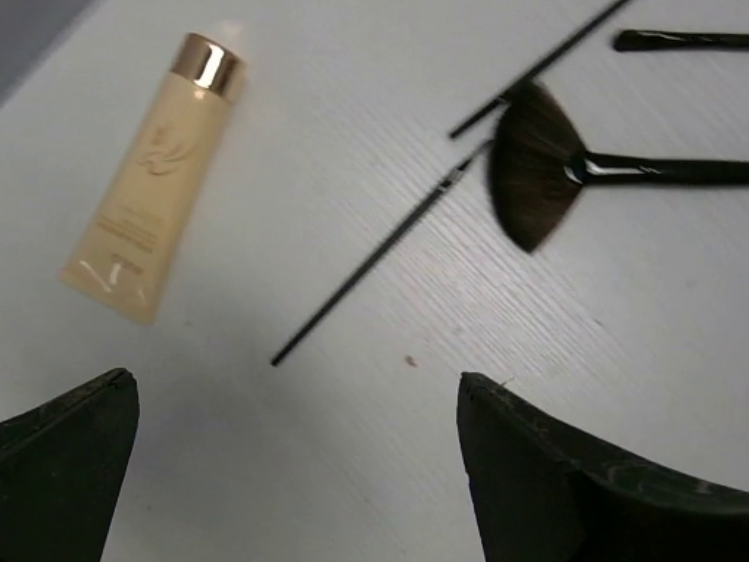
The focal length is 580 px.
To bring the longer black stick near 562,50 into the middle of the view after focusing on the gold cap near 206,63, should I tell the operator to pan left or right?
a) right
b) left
a)
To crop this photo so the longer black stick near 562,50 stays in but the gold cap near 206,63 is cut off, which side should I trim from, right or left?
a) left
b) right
a)
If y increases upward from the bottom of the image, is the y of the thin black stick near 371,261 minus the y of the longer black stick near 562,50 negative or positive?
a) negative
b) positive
a)
